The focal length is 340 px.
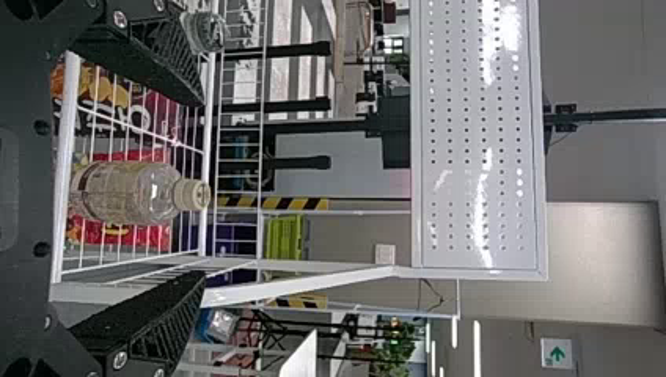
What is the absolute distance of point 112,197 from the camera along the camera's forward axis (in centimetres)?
31.9

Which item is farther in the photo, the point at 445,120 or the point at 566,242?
the point at 566,242

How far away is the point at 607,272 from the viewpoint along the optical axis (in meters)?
1.901

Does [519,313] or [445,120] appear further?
[519,313]

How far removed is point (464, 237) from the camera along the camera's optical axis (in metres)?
0.500

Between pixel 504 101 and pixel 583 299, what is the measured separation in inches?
76.86

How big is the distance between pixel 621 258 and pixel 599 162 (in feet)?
2.520

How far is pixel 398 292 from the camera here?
207.9 cm

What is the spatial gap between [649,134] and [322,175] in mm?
1963

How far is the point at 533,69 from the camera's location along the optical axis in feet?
1.678

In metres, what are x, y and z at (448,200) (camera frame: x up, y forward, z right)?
(-0.020, 0.508, 0.164)

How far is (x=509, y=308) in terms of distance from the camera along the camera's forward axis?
196.5cm

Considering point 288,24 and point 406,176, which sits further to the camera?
point 288,24

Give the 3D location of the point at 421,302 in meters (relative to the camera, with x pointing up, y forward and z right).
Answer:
(-0.685, 2.020, 0.496)

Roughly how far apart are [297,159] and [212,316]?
1.140 metres

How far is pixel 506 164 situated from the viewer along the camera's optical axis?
19.74 inches

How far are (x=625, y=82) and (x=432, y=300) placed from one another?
188.4cm

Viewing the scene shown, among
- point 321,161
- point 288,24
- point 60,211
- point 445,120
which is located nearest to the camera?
point 60,211

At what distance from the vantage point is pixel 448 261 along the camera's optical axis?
19.69 inches

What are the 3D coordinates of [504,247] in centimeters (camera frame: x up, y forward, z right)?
(-8.7, 49.2, 24.2)

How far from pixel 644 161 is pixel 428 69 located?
2210 mm

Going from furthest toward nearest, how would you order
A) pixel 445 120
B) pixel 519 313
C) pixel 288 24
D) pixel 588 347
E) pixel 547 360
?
pixel 288 24 > pixel 547 360 > pixel 588 347 > pixel 519 313 > pixel 445 120

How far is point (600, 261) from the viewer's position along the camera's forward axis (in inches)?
75.37
